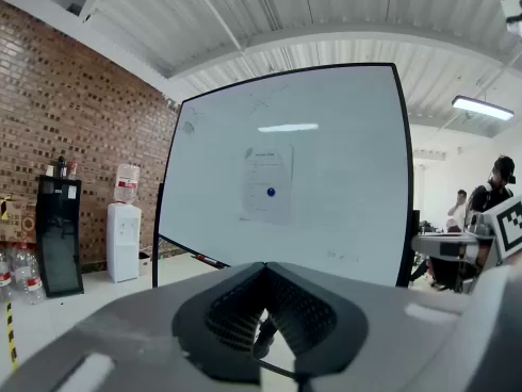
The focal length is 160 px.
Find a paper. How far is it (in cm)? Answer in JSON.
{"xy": [267, 176], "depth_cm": 59.0}
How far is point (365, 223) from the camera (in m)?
0.421
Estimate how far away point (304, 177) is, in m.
0.531
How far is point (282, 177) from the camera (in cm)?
56.5
